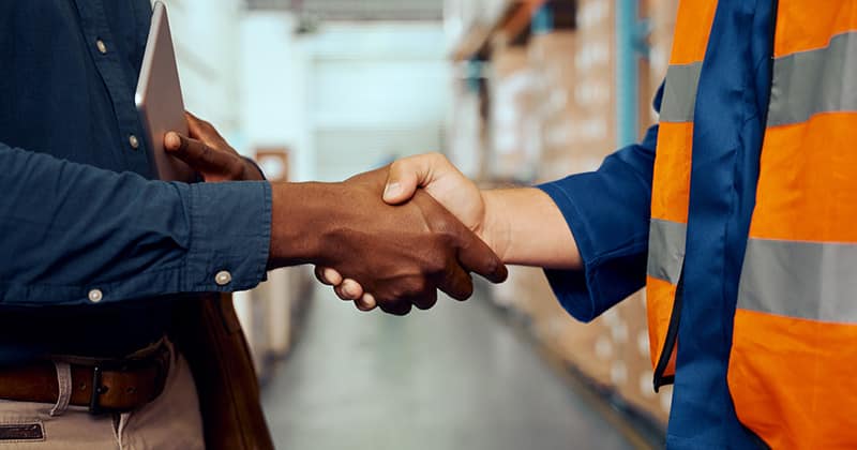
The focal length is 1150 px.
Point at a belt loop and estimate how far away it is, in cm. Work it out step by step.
Position in the image: (62, 388)
Edge pixels: (60, 415), (65, 362)
Apparent size = √((65 - 60)² + (415 - 362)²) = 53 px
Real size ≈ 5.3 cm
Distance from the camera = focal length × real size / apparent size = 1150 × 5.3 / 53 = 115.0 cm
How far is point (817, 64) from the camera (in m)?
1.07
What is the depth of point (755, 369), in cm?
108.9
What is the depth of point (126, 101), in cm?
122.5
